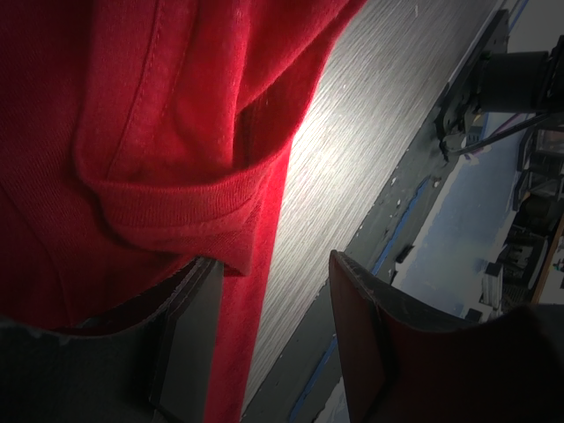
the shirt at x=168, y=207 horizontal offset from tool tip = left: 3.1 centimeters
